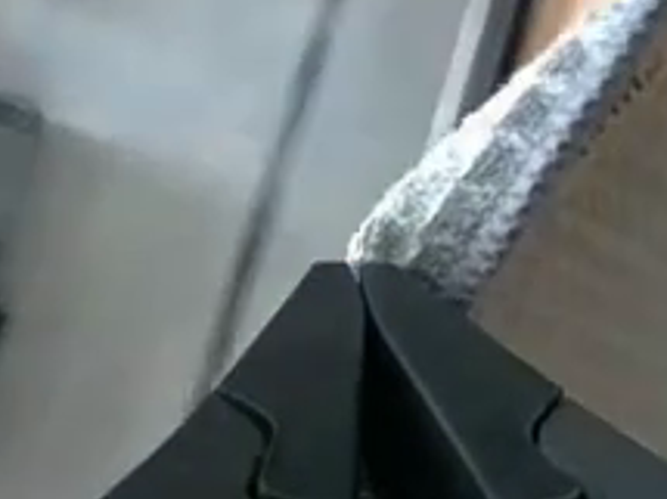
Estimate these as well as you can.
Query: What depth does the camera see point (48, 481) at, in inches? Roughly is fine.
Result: Approximately 87 in.
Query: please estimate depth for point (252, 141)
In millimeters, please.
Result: It's 2081 mm away.
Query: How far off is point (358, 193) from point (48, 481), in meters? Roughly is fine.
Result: That's roughly 0.99 m.
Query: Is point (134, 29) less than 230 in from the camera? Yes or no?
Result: yes
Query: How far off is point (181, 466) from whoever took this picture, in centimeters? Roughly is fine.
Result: Somewhere near 7 cm.
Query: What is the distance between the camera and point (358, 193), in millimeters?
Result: 1791 mm or so.
